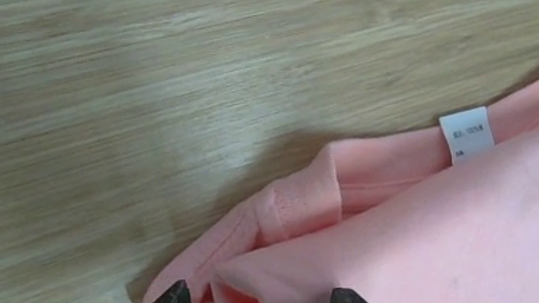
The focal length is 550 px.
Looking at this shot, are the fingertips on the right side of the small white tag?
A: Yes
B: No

B: No

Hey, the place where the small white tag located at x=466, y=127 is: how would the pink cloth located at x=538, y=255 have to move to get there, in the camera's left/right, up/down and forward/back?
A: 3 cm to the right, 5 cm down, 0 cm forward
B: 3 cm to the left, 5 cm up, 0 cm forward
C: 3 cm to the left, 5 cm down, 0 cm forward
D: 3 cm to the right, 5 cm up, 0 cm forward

B: 3 cm to the left, 5 cm up, 0 cm forward

